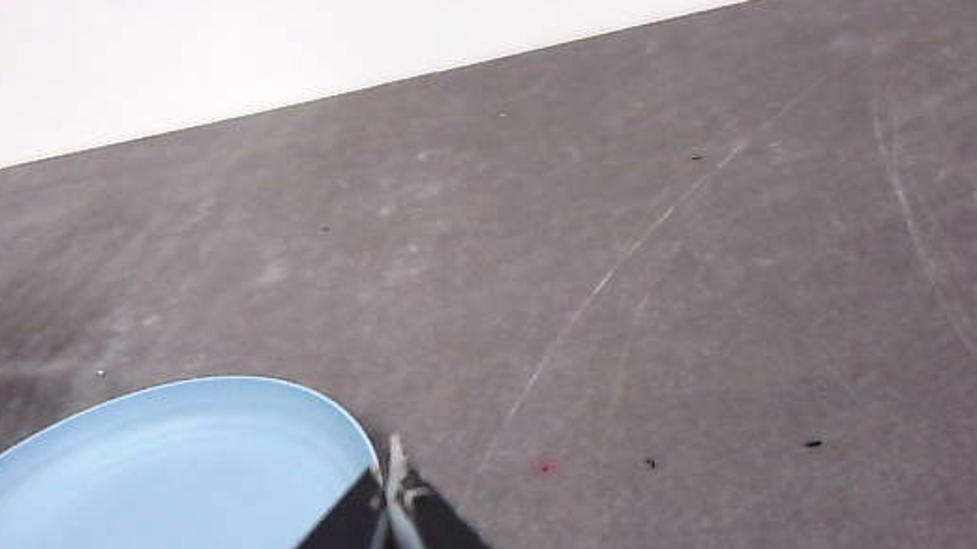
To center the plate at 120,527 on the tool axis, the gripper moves 10.7 centimetres left and 12.5 centimetres down.
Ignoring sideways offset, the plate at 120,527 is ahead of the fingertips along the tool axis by 16.9 centimetres.
